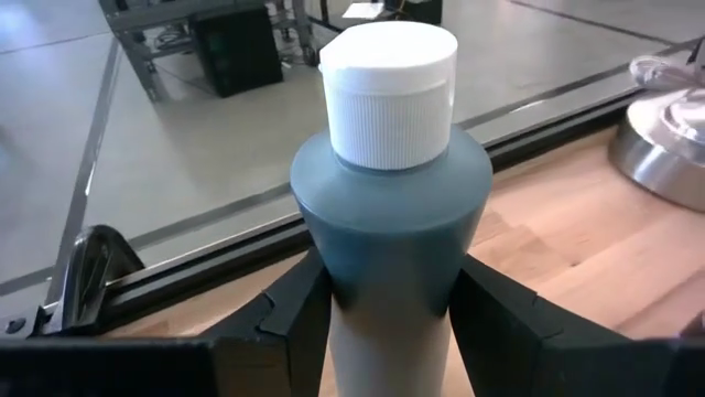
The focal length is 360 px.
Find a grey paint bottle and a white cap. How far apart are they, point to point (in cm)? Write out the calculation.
Grey paint bottle: pixel (392, 174), depth ≈ 7.2 cm
White cap: pixel (388, 61), depth ≈ 6.1 cm
Offset across the image ≈ 1.9 cm
Depth offset = 7.2 − 6.1 = 1.1 cm
Distance = √(offset across the image² + depth offset²) = √(1.9² + 1.1²) = 2.2 cm
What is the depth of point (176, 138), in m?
2.06
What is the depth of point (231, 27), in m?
2.14
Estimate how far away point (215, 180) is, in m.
1.74
